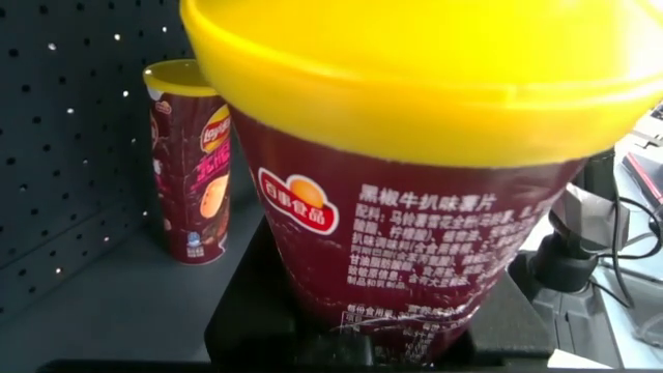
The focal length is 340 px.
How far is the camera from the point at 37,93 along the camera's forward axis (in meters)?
0.24

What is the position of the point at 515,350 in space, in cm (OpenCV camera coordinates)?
(3.6, 3.2, 6.6)

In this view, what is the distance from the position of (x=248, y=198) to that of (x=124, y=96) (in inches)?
8.64

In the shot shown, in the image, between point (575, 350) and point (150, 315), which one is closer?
point (150, 315)

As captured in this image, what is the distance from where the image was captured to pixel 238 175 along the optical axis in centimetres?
52.7

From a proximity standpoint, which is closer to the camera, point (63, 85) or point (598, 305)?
point (63, 85)

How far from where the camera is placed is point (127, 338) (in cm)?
29.3

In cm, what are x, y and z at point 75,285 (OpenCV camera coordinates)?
(-24.1, 9.1, 31.5)

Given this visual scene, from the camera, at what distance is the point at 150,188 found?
0.38 m

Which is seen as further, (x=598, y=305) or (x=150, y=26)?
(x=598, y=305)

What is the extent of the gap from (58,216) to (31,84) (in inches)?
4.42

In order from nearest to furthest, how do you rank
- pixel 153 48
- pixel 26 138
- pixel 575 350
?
pixel 26 138 < pixel 153 48 < pixel 575 350

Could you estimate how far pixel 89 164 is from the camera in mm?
297

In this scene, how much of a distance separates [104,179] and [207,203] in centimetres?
9.7

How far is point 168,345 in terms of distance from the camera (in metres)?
0.30

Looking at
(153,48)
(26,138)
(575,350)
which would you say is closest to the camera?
(26,138)

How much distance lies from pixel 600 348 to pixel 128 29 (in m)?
0.62

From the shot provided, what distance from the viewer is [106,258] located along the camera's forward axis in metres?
0.34

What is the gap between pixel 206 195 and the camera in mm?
324

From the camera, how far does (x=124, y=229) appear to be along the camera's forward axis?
36.1cm

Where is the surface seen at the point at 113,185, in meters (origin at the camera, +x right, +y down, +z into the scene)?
(-0.213, -0.003, 0.328)

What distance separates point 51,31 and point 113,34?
0.155ft

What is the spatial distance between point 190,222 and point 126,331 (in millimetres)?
108
